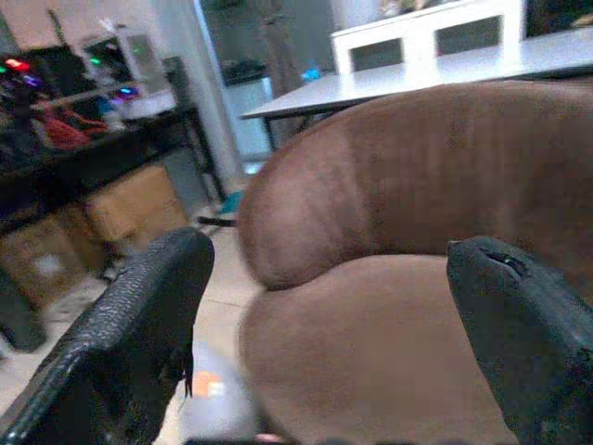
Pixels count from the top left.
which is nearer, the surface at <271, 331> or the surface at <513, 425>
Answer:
The surface at <513, 425>
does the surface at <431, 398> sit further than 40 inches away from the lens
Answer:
No
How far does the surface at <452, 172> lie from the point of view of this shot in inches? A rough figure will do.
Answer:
~32 inches
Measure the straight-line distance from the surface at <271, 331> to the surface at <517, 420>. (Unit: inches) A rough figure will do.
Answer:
~29 inches
